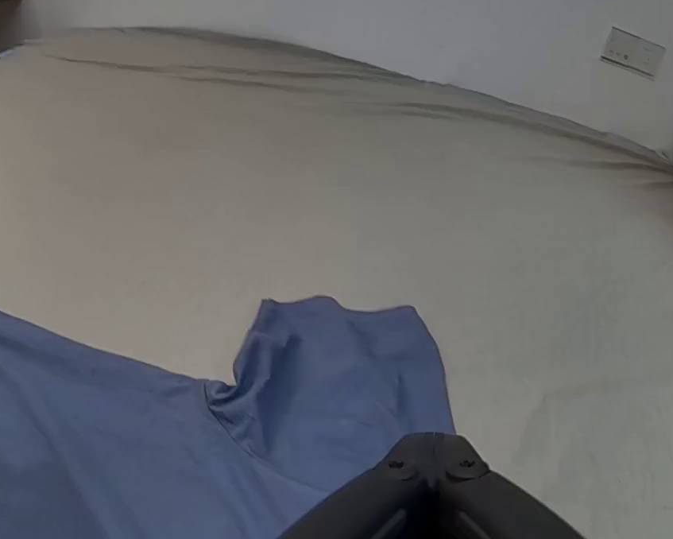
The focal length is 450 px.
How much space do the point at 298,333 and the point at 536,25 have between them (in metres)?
1.047

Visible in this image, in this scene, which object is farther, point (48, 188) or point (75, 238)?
point (48, 188)

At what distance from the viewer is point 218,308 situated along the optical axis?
0.434 m

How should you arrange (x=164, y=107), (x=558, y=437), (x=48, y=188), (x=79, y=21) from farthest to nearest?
(x=79, y=21)
(x=164, y=107)
(x=48, y=188)
(x=558, y=437)

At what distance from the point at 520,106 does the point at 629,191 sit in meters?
0.441

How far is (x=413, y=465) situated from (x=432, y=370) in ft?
1.037

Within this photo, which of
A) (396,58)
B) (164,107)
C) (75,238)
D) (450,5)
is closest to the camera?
(75,238)

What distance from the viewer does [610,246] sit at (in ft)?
1.991

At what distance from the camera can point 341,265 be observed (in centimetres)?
50.3

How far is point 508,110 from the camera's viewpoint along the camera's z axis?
1.047 metres

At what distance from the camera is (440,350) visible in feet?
1.383

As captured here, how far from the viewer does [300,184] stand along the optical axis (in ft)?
2.057

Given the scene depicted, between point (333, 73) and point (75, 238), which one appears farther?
point (333, 73)

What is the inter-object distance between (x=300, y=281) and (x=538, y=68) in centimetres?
97.7

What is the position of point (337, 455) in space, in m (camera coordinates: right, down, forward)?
(-0.004, 0.141, 0.327)

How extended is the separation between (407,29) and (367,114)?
1.331ft

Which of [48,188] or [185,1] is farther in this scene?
[185,1]

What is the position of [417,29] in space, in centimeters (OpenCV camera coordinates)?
(19.0, -63.4, 106.6)

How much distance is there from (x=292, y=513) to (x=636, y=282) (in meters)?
0.543

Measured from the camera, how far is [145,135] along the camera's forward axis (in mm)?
691

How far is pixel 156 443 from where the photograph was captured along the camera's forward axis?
0.320m

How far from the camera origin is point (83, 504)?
0.271m

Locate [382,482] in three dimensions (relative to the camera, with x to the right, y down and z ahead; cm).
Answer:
(0.8, 4.5, 8.8)
